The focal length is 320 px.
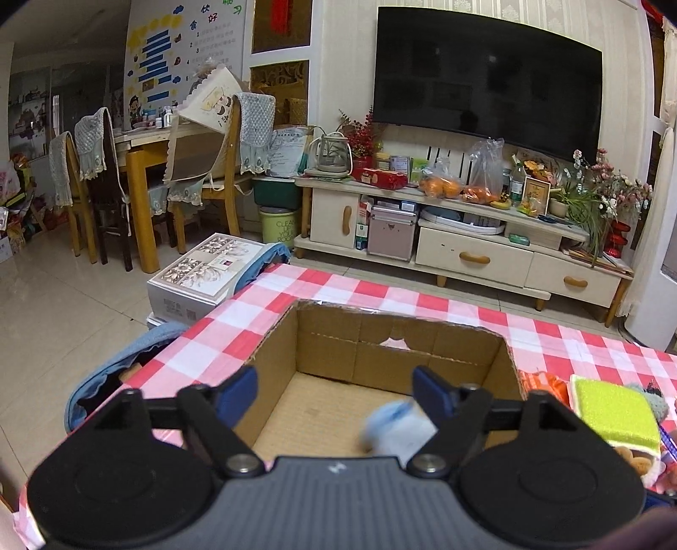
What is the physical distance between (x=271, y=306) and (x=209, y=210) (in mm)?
1750

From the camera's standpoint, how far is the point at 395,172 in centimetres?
130.3

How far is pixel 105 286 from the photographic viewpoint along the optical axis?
4.380ft

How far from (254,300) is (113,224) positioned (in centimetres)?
154.8

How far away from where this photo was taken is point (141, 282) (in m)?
1.377

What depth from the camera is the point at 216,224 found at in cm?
188.9

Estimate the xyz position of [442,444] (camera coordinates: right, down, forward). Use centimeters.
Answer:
(2.4, 3.4, 6.4)

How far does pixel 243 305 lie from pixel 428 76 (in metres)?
1.410

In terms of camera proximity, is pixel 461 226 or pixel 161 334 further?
pixel 461 226

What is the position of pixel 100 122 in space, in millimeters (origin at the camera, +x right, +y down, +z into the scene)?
(-1061, -781, 953)

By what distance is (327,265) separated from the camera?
1539 millimetres

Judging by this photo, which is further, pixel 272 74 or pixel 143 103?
pixel 143 103

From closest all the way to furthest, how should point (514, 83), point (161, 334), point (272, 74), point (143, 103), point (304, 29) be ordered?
point (161, 334) → point (514, 83) → point (304, 29) → point (272, 74) → point (143, 103)

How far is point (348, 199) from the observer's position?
1.382 metres

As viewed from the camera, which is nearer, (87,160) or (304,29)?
(87,160)

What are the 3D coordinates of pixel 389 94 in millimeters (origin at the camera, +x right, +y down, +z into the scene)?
(258, -983, 1297)

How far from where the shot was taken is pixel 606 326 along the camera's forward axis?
3.740 ft

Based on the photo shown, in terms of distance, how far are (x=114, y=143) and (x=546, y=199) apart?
2.026 metres

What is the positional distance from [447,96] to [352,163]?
0.579m

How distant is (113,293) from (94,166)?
2.077ft

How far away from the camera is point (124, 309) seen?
1184 mm

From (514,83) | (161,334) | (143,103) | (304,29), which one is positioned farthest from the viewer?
(143,103)

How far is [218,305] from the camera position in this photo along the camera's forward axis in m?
0.488
